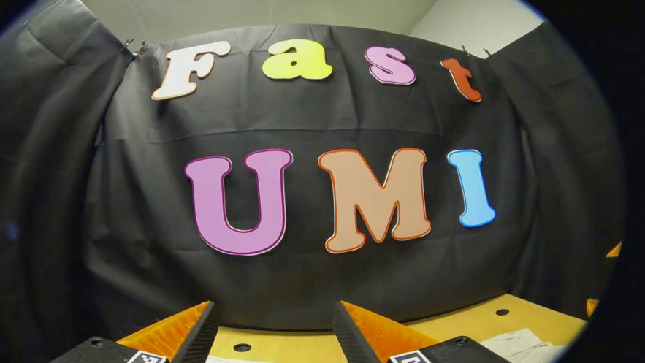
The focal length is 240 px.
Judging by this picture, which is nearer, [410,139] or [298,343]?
[298,343]

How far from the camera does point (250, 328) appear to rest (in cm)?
62.9

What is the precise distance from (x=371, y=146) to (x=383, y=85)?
0.973ft

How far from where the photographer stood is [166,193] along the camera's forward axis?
2.089 ft

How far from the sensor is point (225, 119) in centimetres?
70.6

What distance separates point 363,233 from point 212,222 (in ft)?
1.518

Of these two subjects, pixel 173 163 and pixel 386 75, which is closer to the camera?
pixel 173 163

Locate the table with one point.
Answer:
(469, 322)

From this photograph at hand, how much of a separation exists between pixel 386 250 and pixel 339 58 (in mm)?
799

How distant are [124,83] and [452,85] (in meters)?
1.505

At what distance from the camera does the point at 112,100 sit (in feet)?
2.185

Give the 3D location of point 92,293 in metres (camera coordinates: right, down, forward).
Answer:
(-0.916, 0.506, 0.483)

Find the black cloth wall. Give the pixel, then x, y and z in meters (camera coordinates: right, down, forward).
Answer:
(279, 264), at (-0.122, 0.278, 0.644)

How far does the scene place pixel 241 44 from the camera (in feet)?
2.635

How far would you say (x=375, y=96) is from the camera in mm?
774

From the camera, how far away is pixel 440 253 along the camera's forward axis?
71.5cm

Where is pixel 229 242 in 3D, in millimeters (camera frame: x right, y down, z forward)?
(-275, 204, 632)

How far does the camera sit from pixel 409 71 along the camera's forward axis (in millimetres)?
830
